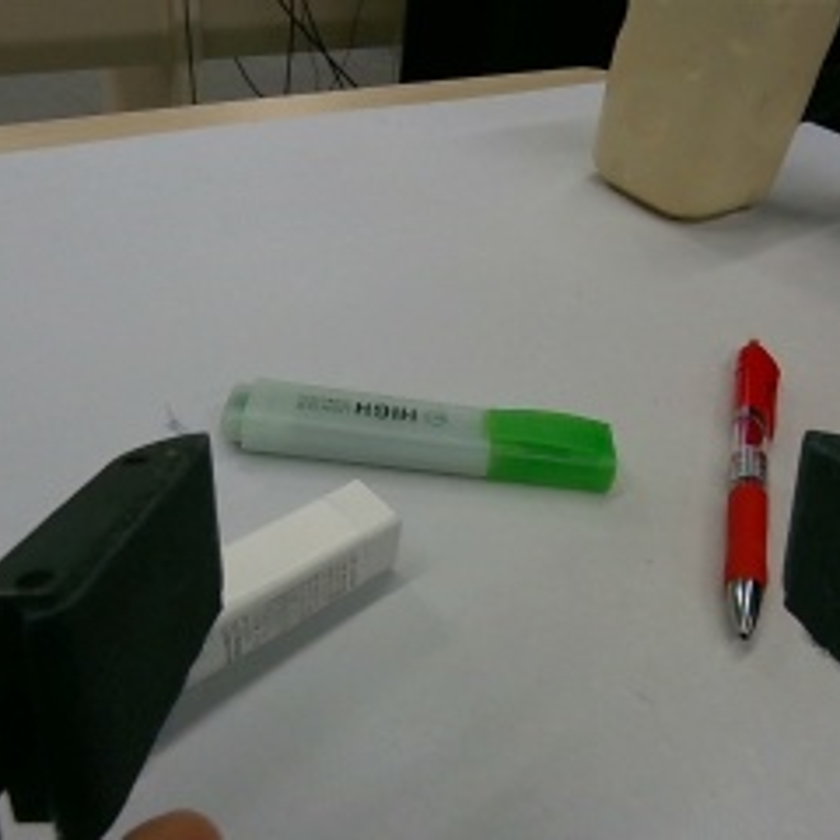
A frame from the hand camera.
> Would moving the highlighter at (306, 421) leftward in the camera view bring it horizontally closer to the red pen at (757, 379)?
no
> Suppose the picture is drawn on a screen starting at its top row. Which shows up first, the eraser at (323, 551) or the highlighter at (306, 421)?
the highlighter
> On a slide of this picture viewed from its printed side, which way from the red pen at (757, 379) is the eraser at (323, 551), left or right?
left
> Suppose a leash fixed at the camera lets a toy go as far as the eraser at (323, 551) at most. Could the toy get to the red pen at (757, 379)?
no
